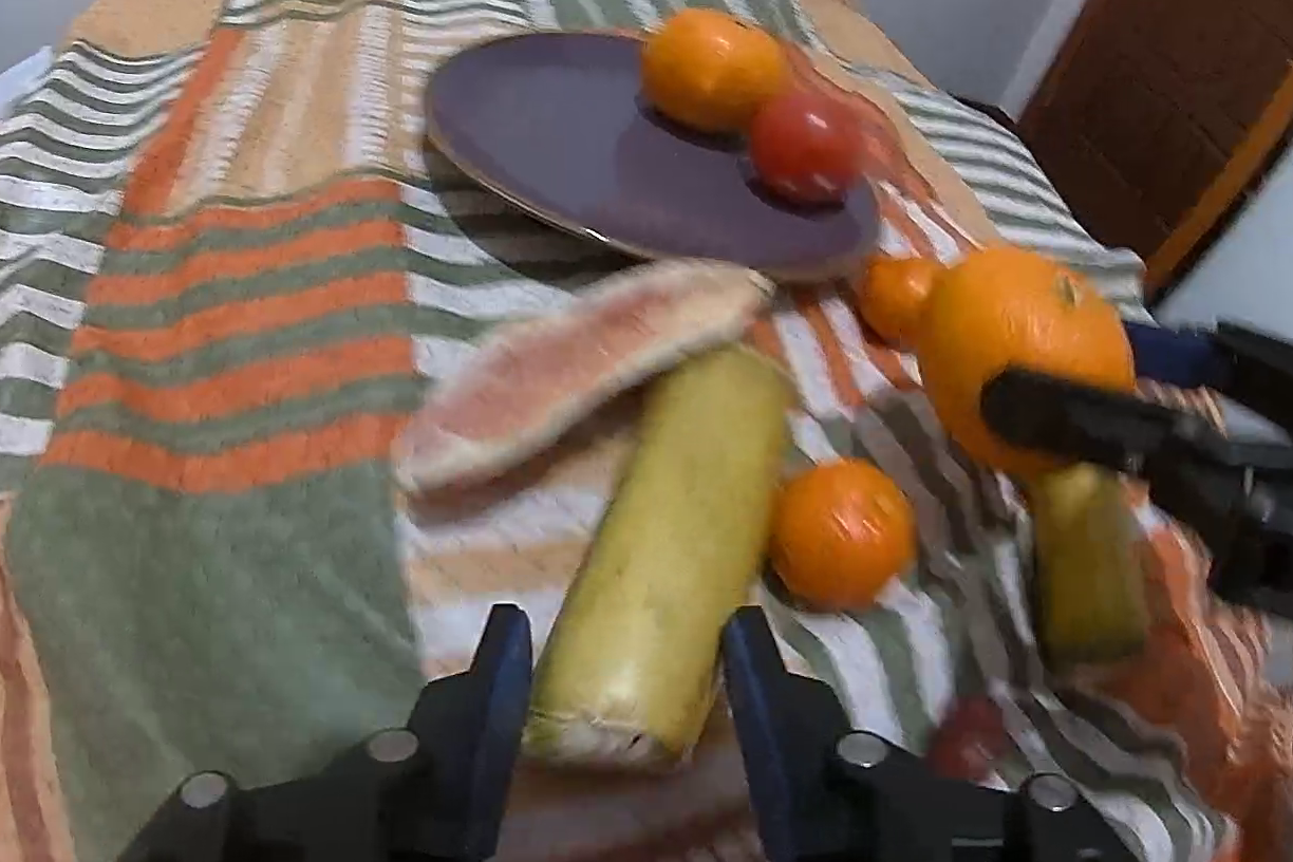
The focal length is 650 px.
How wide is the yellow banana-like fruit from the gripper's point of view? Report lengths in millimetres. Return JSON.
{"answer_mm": 34}

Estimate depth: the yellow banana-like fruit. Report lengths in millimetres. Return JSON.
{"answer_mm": 124}

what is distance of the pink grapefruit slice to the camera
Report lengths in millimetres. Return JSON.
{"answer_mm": 156}

